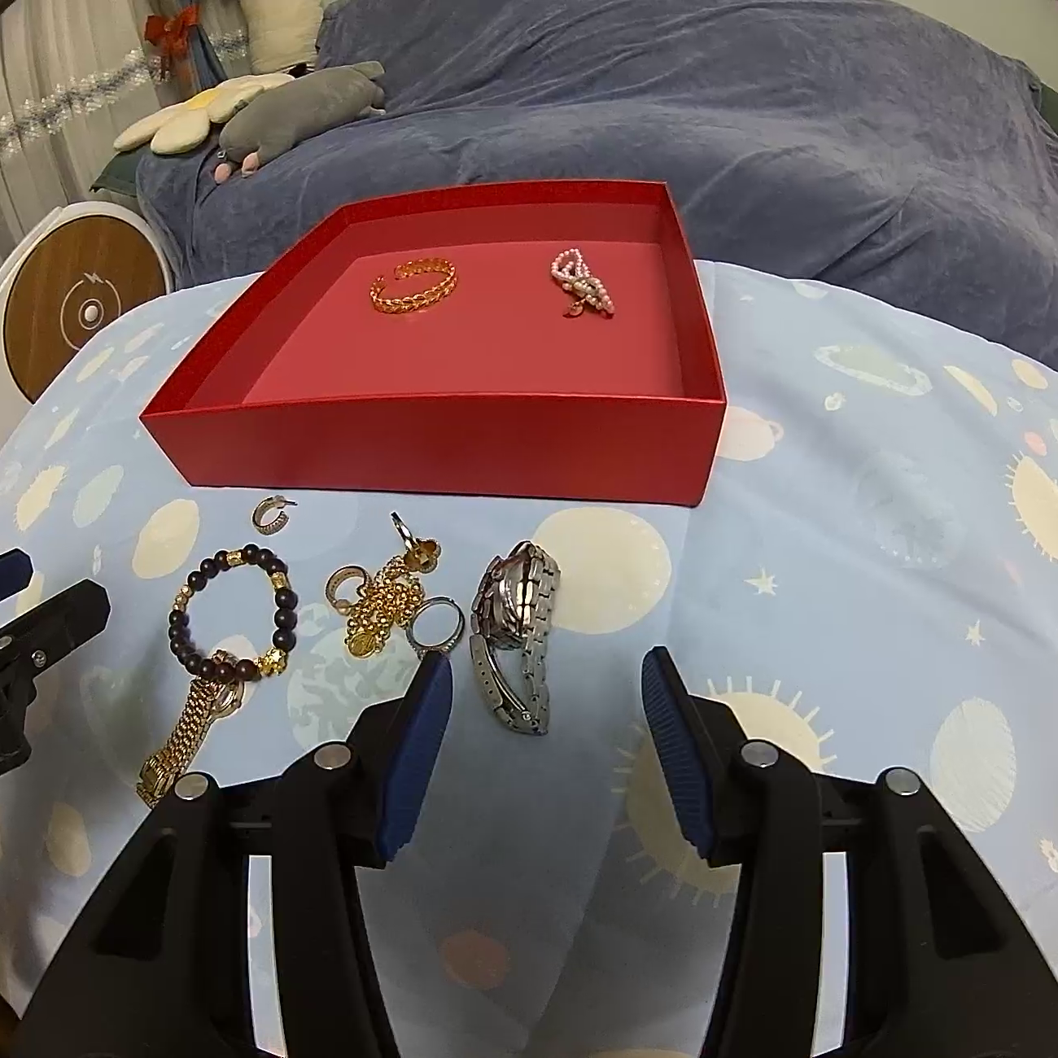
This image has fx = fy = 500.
### Which horizontal direction in the image must a gripper holding the silver watch near (x=516, y=636) go to deliver it to the gold watch near (x=186, y=733), left or right?
left

### With 12 o'clock as straight ahead, which is closer to the direction of the gold watch near (x=186, y=733) for a viewer in front of the camera looking back at it: 9 o'clock or 3 o'clock?
3 o'clock

